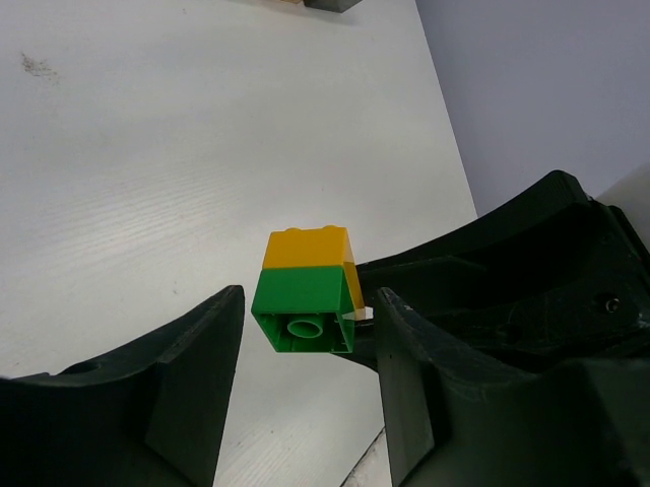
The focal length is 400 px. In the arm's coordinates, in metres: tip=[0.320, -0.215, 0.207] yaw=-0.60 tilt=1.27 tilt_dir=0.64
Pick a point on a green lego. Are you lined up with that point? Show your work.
Green lego: pixel (305, 304)
Where the gripper would land, going straight down: (306, 294)
Gap right in the picture ≈ -0.010 m
Gap up in the picture ≈ -0.005 m
Picture right, in the arm's axes = (cos(yaw), sin(yaw)) = (cos(-0.60), sin(-0.60)) = (0.825, -0.565)
Picture up, in the arm's axes = (-sin(yaw), cos(yaw)) = (0.565, 0.825)
Move = gap right × picture right + gap up × picture up = -0.010 × (0.825, -0.565) + (-0.005) × (0.565, 0.825) = (-0.011, 0.002) m
New position = tip + move = (0.320, -0.215) + (-0.011, 0.002) = (0.309, -0.213) m
Distance to move = √((-0.011)² + 0.002²) = 0.011 m
Lined up (within 0.02 m)? 0.011 < 0.02, so yes
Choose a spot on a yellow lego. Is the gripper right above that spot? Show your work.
Yellow lego: pixel (308, 247)
Where the gripper would land, going straight down: (306, 294)
Gap right in the picture ≈ -0.002 m
Gap up in the picture ≈ 0.018 m
Picture right, in the arm's axes = (cos(yaw), sin(yaw)) = (cos(-0.60), sin(-0.60)) = (0.825, -0.565)
Picture up, in the arm's axes = (-sin(yaw), cos(yaw)) = (0.565, 0.825)
Move = gap right × picture right + gap up × picture up = -0.002 × (0.825, -0.565) + 0.018 × (0.565, 0.825) = (0.009, 0.016) m
New position = tip + move = (0.320, -0.215) + (0.009, 0.016) = (0.329, -0.199) m
Distance to move = √(0.009² + 0.016²) = 0.018 m
Lined up (within 0.02 m)? 0.018 < 0.02, so yes
